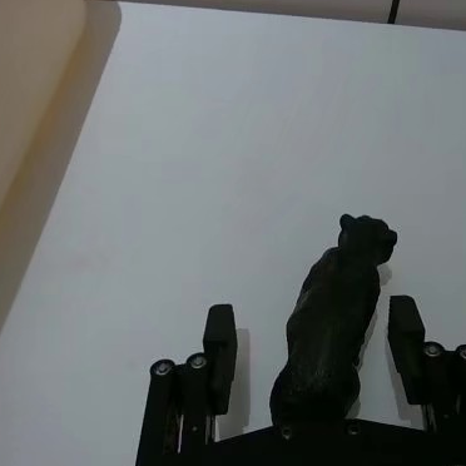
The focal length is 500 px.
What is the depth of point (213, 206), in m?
0.229
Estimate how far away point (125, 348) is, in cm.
19.0
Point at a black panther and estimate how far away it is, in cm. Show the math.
Pixel: (333, 321)
Edge pixels: (292, 312), (367, 331)
Size in the image = √((367 − 292)² + (331 − 312)²) = 77 px
Physical size ≈ 2.5 cm
Depth = focal length × physical size / size in the image = 500 × 2.5 / 77 = 16.2 cm
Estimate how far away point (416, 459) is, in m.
0.108
